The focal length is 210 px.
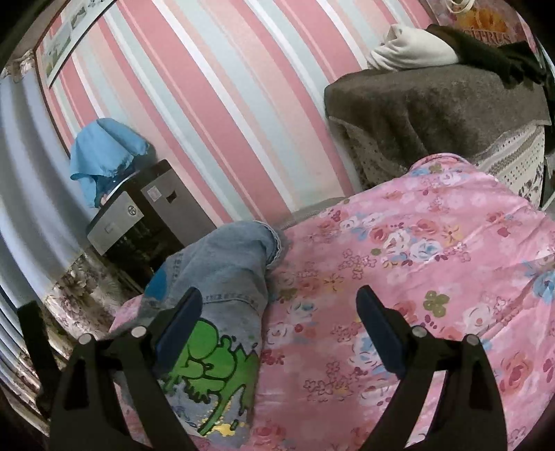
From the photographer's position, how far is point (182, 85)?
62.1 cm

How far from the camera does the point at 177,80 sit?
0.61m

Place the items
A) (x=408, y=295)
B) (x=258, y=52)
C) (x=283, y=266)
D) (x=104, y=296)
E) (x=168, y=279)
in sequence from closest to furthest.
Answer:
1. (x=408, y=295)
2. (x=168, y=279)
3. (x=283, y=266)
4. (x=258, y=52)
5. (x=104, y=296)

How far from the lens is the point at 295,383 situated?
16.6 cm

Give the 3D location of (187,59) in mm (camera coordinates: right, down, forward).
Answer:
(-345, -637, 564)

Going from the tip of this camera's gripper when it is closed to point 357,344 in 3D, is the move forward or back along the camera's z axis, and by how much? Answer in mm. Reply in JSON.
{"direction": "forward", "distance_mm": 41}

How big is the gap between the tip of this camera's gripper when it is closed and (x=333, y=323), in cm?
11.4

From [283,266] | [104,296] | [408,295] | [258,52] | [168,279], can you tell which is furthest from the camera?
[104,296]

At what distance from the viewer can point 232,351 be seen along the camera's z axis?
176mm

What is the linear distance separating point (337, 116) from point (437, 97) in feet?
1.16

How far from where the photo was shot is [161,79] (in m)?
0.59

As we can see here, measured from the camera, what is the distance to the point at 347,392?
13.5 centimetres

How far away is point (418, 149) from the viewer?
322 mm

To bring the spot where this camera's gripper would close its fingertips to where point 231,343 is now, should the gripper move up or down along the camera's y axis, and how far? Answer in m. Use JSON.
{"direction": "down", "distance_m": 0.075}

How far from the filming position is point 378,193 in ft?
1.07

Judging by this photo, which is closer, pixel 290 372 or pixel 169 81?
pixel 290 372

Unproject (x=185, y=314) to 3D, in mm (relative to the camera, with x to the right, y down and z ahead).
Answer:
(-43, 40, 87)

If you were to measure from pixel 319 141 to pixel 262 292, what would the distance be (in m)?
0.67

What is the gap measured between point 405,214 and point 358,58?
70.1cm

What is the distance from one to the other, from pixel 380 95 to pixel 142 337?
46.9 cm

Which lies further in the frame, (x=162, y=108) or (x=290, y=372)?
(x=162, y=108)

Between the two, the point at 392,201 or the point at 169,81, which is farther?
the point at 169,81

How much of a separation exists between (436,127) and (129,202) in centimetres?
78.6

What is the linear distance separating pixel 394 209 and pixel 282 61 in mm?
667

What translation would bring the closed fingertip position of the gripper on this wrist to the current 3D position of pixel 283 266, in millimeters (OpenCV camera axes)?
(7, 24, 198)

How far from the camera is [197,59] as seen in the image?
1.864ft

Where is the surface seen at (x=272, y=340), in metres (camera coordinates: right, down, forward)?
(-0.006, 0.131, 0.224)
